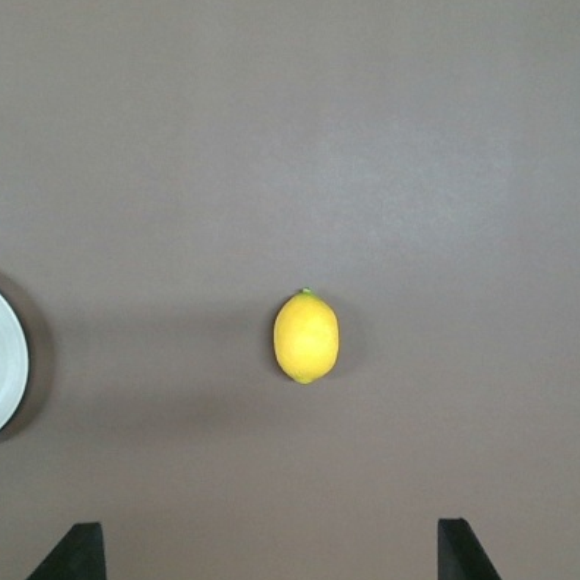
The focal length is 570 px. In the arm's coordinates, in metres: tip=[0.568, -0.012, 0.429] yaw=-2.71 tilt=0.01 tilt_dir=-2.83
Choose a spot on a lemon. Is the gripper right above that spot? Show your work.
Lemon: at (308, 325)
Where the gripper would land: (288, 338)
Offset right in the picture ≈ 0.018 m
Offset up in the picture ≈ 0.013 m
Picture right, in the arm's axes = (cos(yaw), sin(yaw)) = (cos(-2.71), sin(-2.71)) = (-0.908, -0.418)
Picture up, in the arm's axes = (-sin(yaw), cos(yaw)) = (0.418, -0.908)
Move = offset right × picture right + offset up × picture up = 0.018 × (-0.908, -0.418) + 0.013 × (0.418, -0.908) = (-0.011, -0.019) m
Target = tip + move = (0.568, -0.012) + (-0.011, -0.019) = (0.557, -0.031) m
Distance to move = √((-0.011)² + (-0.019)²) = 0.022 m
Lined up (within 0.02 m)? 0.022 ≥ 0.02, so no
